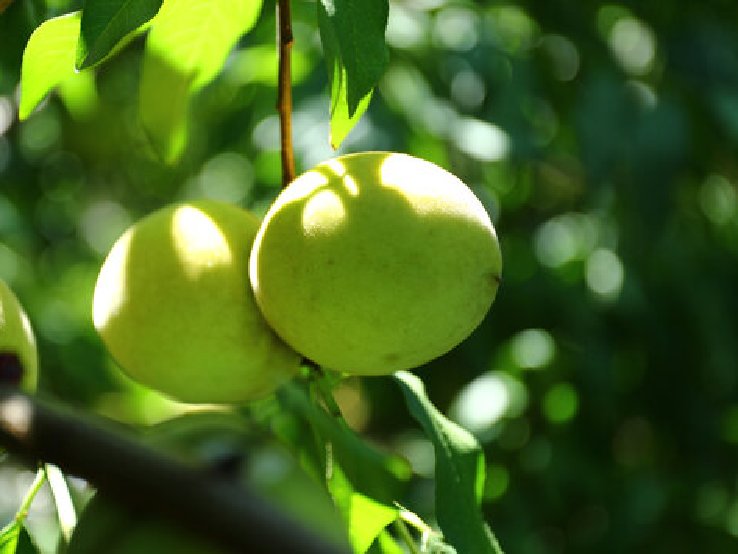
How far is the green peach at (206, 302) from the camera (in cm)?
65.2
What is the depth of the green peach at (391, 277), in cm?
62.8
